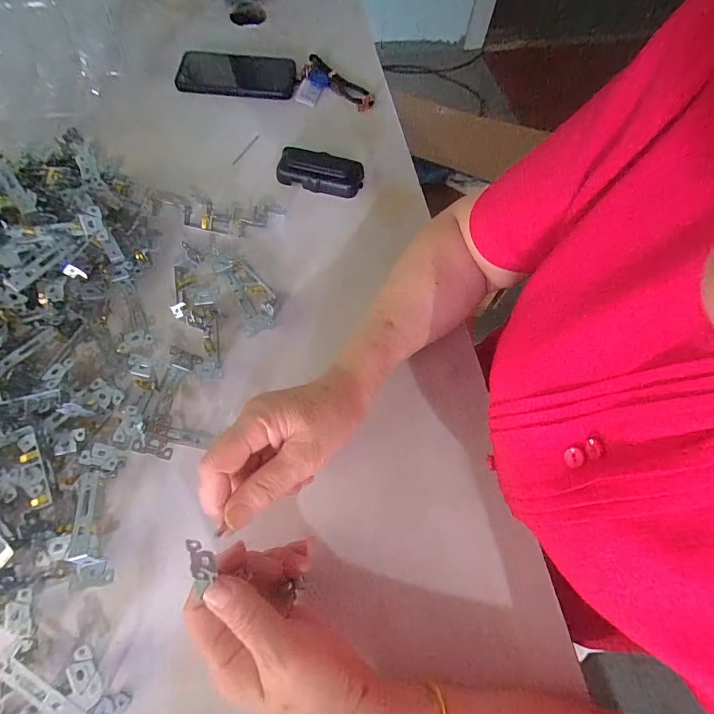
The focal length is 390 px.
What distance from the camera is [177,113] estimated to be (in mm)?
561

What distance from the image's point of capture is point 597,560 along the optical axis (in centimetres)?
22.4

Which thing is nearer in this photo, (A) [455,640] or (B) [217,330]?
(A) [455,640]

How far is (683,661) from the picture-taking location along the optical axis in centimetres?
19.2

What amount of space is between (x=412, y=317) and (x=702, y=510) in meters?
0.226

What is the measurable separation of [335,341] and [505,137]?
1384mm

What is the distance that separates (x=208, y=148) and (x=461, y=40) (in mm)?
2222

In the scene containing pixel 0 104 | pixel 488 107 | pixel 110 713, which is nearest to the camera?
pixel 110 713

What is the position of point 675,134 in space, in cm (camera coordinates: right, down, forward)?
(15.5, -10.8, 18.9)

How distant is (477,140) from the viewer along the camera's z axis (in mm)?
1369

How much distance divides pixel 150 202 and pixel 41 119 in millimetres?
207

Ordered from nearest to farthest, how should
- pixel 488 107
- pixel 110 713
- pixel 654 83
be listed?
pixel 654 83 < pixel 110 713 < pixel 488 107

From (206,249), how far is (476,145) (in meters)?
1.268

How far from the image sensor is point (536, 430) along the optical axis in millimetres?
256

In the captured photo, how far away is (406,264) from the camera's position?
0.379m

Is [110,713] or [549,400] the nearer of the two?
[549,400]

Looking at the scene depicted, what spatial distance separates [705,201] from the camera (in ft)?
0.603

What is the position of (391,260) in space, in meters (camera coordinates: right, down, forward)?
(0.043, -0.118, 0.474)

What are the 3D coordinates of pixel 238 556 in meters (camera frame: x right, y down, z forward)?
(-0.082, 0.137, 0.268)

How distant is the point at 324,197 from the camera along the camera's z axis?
1.644 ft

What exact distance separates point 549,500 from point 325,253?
35.3 centimetres

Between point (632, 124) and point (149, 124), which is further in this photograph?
point (149, 124)

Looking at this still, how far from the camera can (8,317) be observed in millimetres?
381
